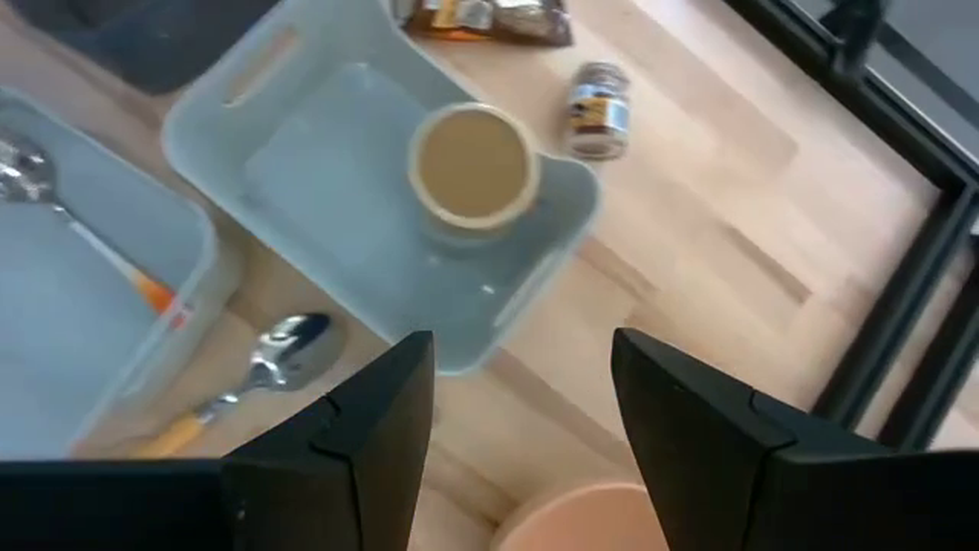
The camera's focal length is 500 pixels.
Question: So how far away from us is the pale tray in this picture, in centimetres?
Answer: 32.0cm

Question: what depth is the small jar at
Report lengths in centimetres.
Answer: 31.6cm

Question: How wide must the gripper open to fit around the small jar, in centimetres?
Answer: 4.0cm

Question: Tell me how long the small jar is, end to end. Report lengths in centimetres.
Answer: 6.3cm

